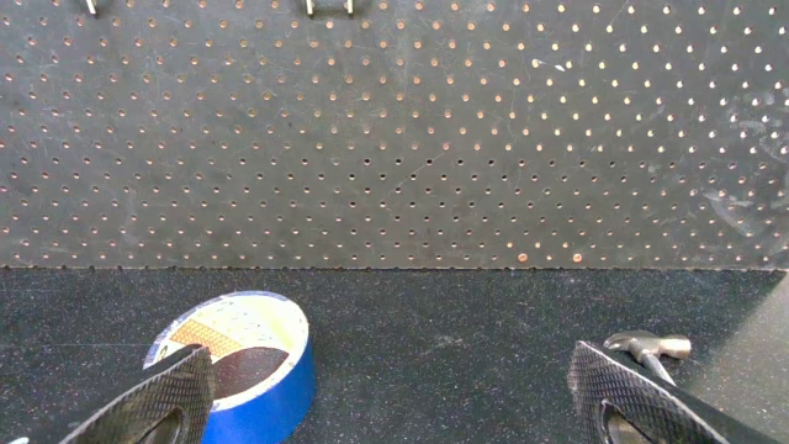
The gap from the gripper tips to the tape at (241, 352) is around 229 mm.
